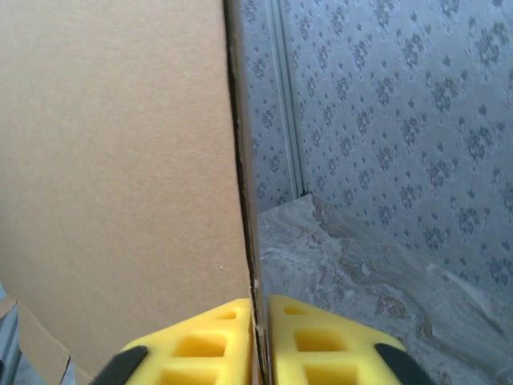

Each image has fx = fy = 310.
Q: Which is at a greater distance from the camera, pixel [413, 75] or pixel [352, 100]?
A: Pixel [352, 100] sits farther back.
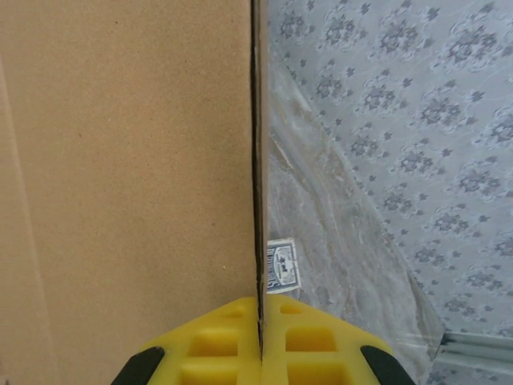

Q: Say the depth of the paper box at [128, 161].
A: Somewhere near 11.0 cm.
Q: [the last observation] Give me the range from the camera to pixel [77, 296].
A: 13.6 cm or so.
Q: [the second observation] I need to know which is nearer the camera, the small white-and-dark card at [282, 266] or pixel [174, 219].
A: Pixel [174, 219] is closer.
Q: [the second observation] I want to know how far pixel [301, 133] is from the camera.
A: Roughly 50.4 cm from the viewpoint.
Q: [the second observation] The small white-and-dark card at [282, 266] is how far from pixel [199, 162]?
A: The distance is about 31.6 cm.
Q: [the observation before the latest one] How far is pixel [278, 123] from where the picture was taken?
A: I'd estimate 86.2 cm.
